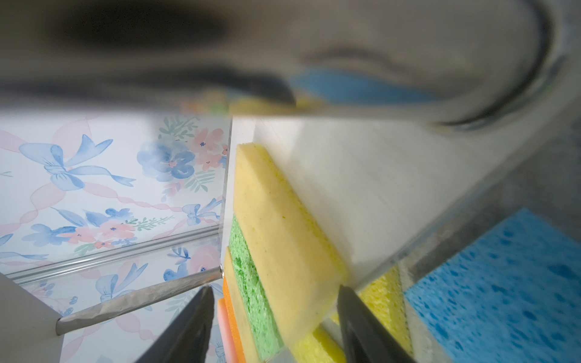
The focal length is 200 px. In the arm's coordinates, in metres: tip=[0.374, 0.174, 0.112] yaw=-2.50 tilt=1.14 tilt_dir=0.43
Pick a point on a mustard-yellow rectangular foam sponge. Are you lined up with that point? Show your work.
Mustard-yellow rectangular foam sponge: at (301, 269)
Spot straight below the gripper: (307, 286)
Offset right in the picture: about -0.006 m
Offset up in the picture: about 0.006 m
Picture right, in the arm's axes = (cos(yaw), sin(yaw)) = (cos(-2.50), sin(-2.50)) = (-0.801, -0.598)
Picture up, in the arm's axes = (-sin(yaw), cos(yaw)) = (0.598, -0.801)
Move = offset right * picture right + offset up * picture up = -0.006 * (-0.801, -0.598) + 0.006 * (0.598, -0.801) = (0.008, -0.001) m
New position = tip + move = (0.374, 0.174) + (0.008, -0.001) = (0.382, 0.173) m
Length of the move = sqrt(0.008^2 + (-0.001)^2) = 0.008 m
Lined up (within 0.02 m)? 0.008 < 0.02, so yes
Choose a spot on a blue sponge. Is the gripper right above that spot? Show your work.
Blue sponge: at (497, 304)
Spot straight below the gripper: (307, 286)
Offset right in the picture: about 0.045 m
Offset up in the picture: about 0.000 m
Picture right, in the arm's axes = (cos(yaw), sin(yaw)) = (cos(-2.50), sin(-2.50)) = (-0.801, -0.598)
Picture up, in the arm's axes = (-sin(yaw), cos(yaw)) = (0.598, -0.801)
Move = offset right * picture right + offset up * picture up = 0.045 * (-0.801, -0.598) + 0.000 * (0.598, -0.801) = (-0.036, -0.027) m
New position = tip + move = (0.374, 0.174) + (-0.036, -0.027) = (0.338, 0.147) m
Length of the move = sqrt((-0.036)^2 + (-0.027)^2) = 0.045 m
Lined up (within 0.02 m)? 0.045 >= 0.02, so no
